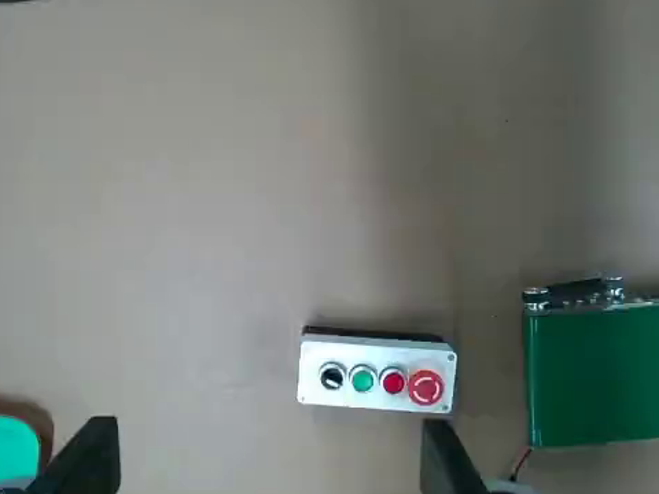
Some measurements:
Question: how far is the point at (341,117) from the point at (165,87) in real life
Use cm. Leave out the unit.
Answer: 20.6

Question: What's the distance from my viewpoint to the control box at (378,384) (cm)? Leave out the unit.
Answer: 57.7

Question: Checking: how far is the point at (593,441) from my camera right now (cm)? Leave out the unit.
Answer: 60.2

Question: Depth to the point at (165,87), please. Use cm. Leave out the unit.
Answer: 60.9

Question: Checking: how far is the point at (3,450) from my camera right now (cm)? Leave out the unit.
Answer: 63.2

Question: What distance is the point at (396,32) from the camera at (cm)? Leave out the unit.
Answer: 61.4

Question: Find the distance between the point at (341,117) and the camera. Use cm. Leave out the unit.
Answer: 62.1

